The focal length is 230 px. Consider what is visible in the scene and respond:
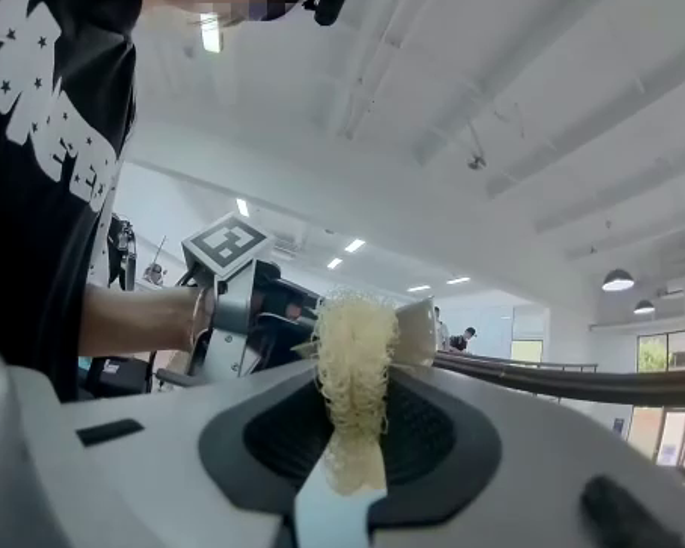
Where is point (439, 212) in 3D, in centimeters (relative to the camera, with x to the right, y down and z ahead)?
(152.0, -95.0, 328.6)

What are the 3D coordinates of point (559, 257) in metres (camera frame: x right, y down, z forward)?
(5.062, -0.258, 4.073)

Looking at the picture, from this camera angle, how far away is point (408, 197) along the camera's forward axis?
10.332 feet

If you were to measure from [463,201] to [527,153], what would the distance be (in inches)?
50.04

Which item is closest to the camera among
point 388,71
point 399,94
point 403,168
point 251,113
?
point 388,71

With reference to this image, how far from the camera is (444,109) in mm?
2238

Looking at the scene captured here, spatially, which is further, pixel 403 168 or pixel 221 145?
pixel 403 168

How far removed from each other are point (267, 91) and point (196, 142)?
114.7 cm

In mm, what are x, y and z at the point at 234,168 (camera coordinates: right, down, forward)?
(-1364, -1286, 2527)

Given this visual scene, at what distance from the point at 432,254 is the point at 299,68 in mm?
3035

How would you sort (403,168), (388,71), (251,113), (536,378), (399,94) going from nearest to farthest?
(536,378) < (388,71) < (399,94) < (251,113) < (403,168)

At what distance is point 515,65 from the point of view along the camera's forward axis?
136.0 centimetres

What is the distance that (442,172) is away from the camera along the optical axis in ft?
10.758

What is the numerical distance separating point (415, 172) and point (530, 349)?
4844mm

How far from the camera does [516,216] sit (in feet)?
12.337

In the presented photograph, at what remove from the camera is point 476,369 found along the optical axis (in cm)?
84.2

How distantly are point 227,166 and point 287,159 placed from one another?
0.775 m

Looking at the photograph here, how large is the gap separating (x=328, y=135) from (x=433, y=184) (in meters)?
1.807

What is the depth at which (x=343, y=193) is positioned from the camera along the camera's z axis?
288.6cm

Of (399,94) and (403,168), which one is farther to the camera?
(403,168)

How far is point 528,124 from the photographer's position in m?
2.026

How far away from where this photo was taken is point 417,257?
10.250 feet

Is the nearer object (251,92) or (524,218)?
(251,92)
